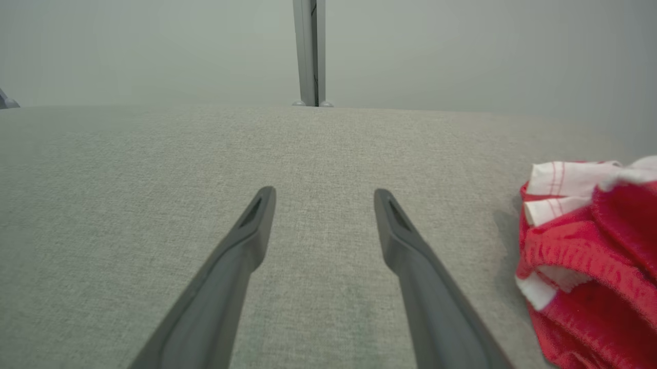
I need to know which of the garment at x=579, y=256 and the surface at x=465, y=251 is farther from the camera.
The surface at x=465, y=251
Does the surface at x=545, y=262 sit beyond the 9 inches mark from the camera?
No
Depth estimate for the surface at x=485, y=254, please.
Approx. 6.4 inches
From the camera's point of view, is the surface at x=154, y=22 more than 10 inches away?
Yes
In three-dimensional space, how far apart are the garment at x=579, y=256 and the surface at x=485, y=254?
Approx. 2.2 inches
